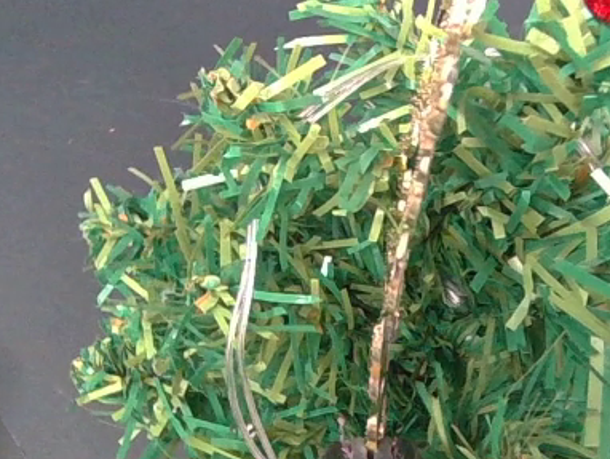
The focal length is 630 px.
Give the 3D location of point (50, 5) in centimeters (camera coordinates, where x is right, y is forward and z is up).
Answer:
(-19.5, 50.1, 17.2)

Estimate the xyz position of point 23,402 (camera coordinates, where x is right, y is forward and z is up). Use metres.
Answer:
(-0.152, 0.344, -0.093)

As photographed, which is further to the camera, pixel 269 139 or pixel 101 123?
pixel 101 123

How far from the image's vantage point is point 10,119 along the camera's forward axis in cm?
44.2

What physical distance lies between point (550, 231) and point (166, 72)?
1.327ft

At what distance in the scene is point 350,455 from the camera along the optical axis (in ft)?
0.263

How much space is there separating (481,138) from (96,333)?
303 millimetres

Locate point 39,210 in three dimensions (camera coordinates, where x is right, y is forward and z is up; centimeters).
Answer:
(-16.6, 40.5, 1.2)

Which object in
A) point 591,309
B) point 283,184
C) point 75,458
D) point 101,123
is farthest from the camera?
point 101,123

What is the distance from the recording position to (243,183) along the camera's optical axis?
5.34 inches

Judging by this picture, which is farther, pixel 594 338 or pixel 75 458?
pixel 75 458

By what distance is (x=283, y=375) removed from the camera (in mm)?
130

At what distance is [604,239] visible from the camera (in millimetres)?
108

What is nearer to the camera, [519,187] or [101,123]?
[519,187]

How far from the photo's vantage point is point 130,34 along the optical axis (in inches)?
19.27

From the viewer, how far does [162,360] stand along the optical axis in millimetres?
142

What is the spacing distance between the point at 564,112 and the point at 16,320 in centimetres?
34.0

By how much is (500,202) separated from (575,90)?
0.95 inches

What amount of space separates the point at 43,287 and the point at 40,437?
0.089m

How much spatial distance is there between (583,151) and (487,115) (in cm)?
1.9

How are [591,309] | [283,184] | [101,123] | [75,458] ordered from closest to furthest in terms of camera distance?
[591,309] < [283,184] < [75,458] < [101,123]

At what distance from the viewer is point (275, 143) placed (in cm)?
13.3

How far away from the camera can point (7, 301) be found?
1.224 feet
